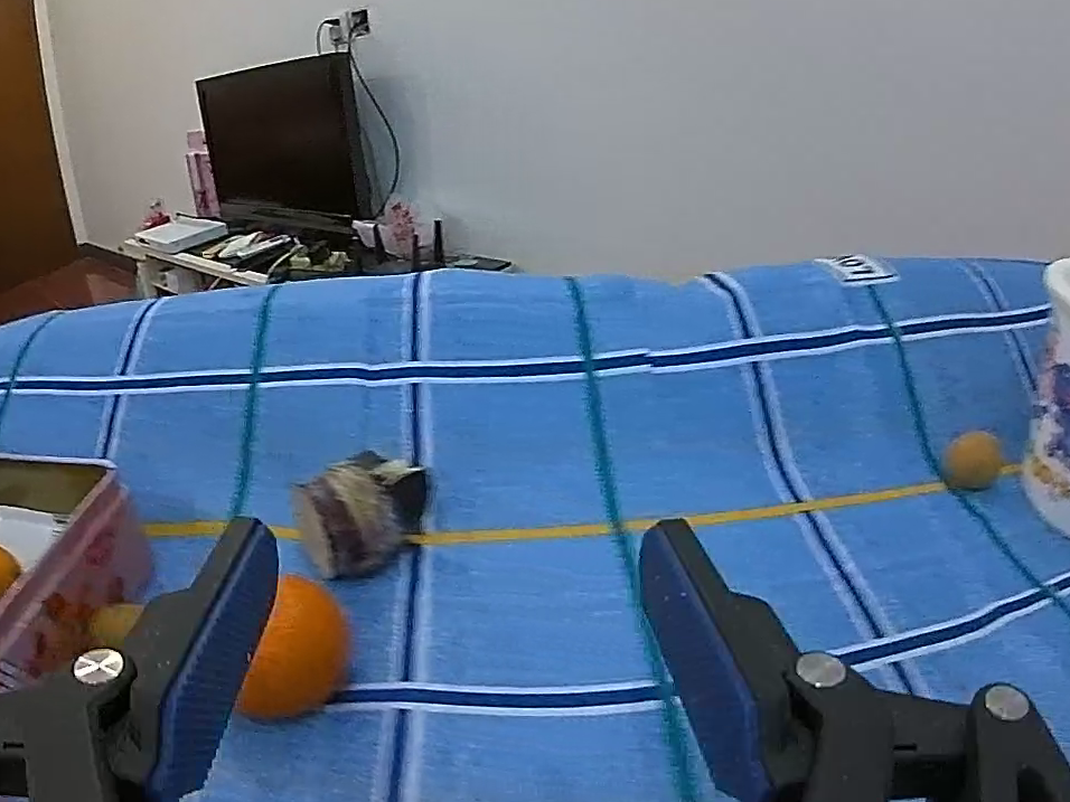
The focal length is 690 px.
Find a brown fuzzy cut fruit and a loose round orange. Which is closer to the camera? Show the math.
Brown fuzzy cut fruit: pixel (360, 512), depth: about 23.7 cm
Loose round orange: pixel (293, 647), depth: about 18.2 cm
Comparison: 18.2 < 23.7
Closer: loose round orange
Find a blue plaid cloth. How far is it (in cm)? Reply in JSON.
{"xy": [504, 756], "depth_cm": 16.6}
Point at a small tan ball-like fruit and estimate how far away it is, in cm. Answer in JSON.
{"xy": [974, 460], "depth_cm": 23.2}
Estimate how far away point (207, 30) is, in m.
2.181
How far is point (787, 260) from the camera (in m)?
1.168
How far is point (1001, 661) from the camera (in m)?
0.152
